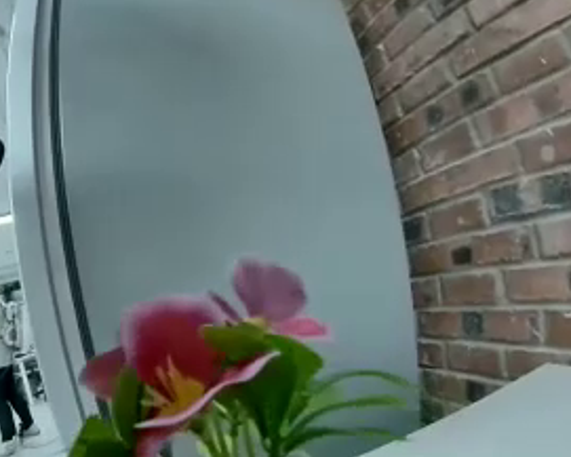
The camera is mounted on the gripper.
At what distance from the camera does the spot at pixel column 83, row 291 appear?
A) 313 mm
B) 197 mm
A)
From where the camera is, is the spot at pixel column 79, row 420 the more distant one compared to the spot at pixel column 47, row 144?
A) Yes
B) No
B)
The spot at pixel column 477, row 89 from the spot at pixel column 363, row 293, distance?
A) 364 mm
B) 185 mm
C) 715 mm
A)
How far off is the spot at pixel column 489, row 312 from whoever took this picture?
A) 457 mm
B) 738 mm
A)
